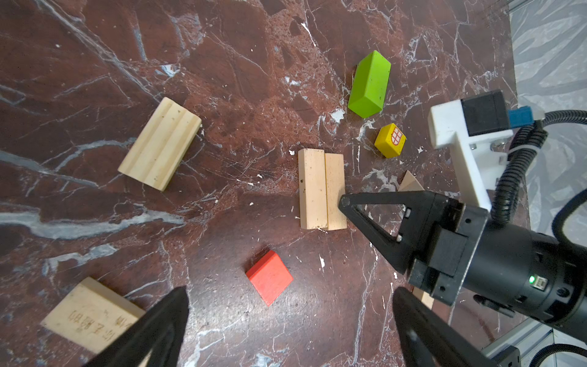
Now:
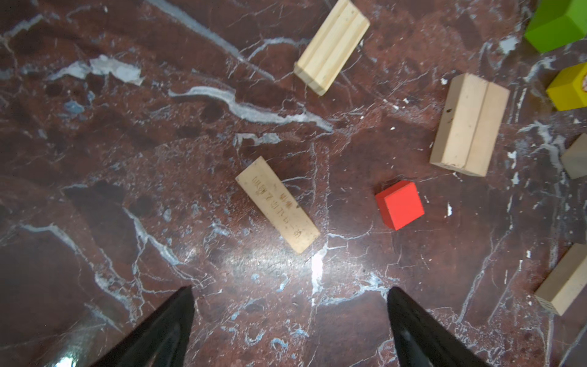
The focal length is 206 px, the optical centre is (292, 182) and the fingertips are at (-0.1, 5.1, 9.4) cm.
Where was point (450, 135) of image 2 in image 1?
[307, 204]
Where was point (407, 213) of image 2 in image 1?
[279, 282]
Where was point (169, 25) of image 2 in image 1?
out of view
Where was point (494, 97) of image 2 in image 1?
[332, 162]
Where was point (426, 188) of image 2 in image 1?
[297, 249]
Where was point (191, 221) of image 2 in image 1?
out of view
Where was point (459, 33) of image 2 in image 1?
[296, 112]
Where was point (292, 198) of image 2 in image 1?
[134, 317]
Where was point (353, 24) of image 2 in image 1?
[182, 121]
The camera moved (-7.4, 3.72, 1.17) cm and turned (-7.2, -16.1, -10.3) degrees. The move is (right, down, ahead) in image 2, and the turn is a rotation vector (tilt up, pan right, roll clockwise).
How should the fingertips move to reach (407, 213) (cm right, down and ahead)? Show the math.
In image 1: (279, 282)
Lens distortion: small
Corrected for the turn = (279, 282) rotated by (7.2, 16.1, 10.3) degrees = (322, 254)
Parallax in x = 322 - 407 = -85 px
Pixels from centre = 322 - 292 = 30 px
Depth = (focal length * move right - pixels from centre * move ahead) / parallax = (206 * (-7.4) - 30 * 1.17) / (-85) = (-1524.4 - 35.1) / (-85) = -1559.5 / (-85) = 18.3 cm
Right of the camera ~ 10.2 cm
Down from the camera ~ 2.6 cm
Offset = (right, down, depth) - fingertips = (10.2, 2.6, 18.3) - (-0.1, 5.1, 9.4) = (10.3, -2.5, 8.9) cm
Would the fingertips close on that exact spot? no
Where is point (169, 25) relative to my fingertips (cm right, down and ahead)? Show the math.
In image 1: out of view, so can't triangulate
Depth ~ 14.7 cm
Right of the camera ~ -8.8 cm
Down from the camera ~ -10.5 cm
Offset = (right, down, depth) - fingertips = (-8.8, -10.5, 14.7) - (-0.1, 5.1, 9.4) = (-8.7, -15.6, 5.3) cm
Would the fingertips close on that exact spot? no
